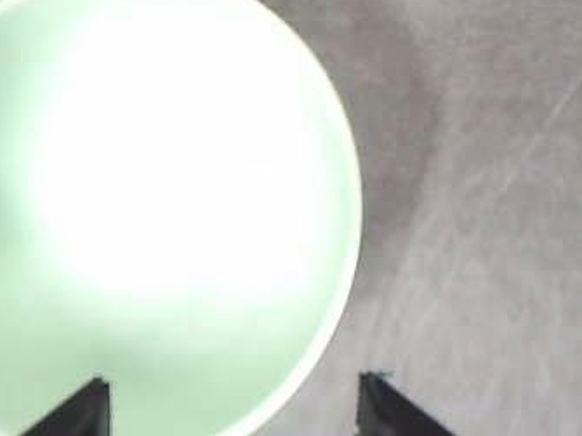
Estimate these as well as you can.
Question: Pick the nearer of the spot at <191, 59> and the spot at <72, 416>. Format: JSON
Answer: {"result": "spot at <72, 416>"}

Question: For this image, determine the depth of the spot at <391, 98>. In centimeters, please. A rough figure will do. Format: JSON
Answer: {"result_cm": 25}

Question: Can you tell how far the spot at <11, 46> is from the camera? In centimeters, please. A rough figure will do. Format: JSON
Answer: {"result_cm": 23}

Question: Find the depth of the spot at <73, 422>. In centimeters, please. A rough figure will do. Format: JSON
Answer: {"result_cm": 10}

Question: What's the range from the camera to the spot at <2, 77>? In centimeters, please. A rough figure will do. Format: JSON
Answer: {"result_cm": 23}

